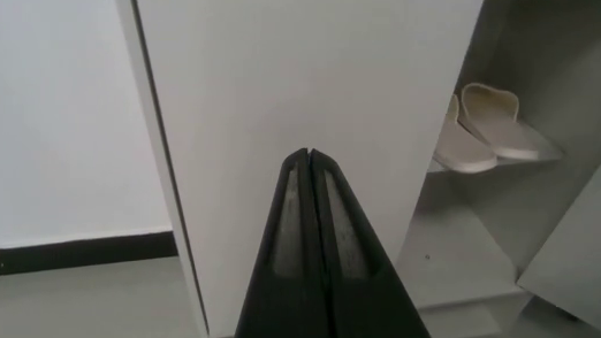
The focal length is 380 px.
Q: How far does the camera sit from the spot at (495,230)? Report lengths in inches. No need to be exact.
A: 27 inches
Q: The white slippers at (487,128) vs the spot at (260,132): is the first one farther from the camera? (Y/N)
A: Y
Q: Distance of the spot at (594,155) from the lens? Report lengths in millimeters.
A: 502 millimeters
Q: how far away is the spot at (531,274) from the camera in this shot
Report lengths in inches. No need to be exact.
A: 24 inches
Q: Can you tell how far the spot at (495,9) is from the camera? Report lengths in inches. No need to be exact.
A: 24 inches
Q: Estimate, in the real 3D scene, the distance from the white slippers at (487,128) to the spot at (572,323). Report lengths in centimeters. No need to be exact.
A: 48 centimeters
